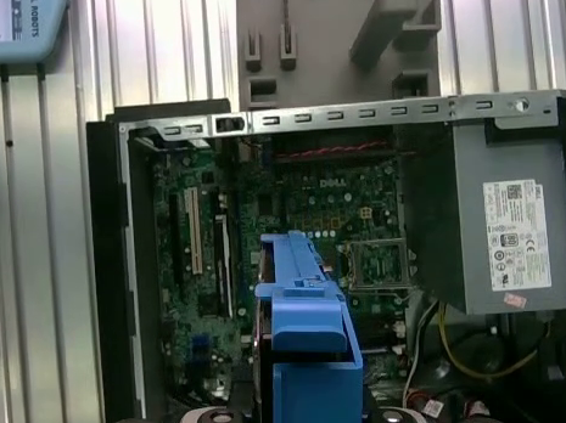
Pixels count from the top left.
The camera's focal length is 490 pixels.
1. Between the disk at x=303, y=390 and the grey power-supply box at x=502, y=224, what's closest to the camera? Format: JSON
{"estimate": "disk"}
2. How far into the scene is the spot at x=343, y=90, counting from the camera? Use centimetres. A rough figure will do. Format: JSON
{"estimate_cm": 50}
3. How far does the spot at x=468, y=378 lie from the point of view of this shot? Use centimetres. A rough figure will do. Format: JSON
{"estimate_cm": 48}
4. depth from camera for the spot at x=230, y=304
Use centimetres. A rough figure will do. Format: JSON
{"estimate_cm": 42}
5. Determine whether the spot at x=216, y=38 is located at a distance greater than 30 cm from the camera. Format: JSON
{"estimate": true}
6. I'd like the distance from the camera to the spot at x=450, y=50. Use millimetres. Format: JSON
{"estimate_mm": 511}
